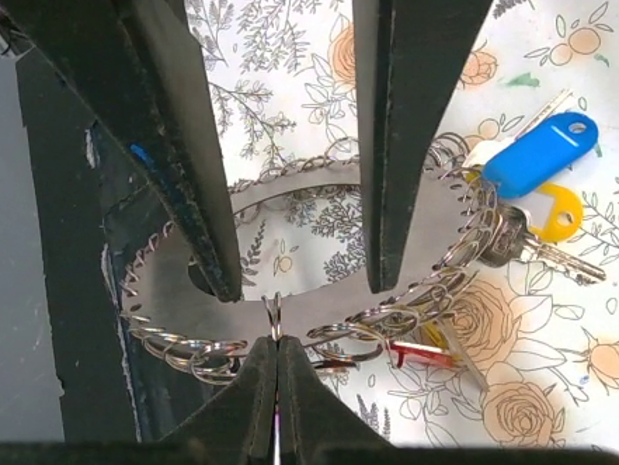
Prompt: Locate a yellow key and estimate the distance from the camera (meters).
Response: x=553, y=211, 0.227 m

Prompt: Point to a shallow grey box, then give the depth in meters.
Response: Not in frame

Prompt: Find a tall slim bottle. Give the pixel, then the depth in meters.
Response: Not in view

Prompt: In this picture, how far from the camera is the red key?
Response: 0.229 m

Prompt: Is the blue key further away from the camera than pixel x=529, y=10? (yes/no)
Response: No

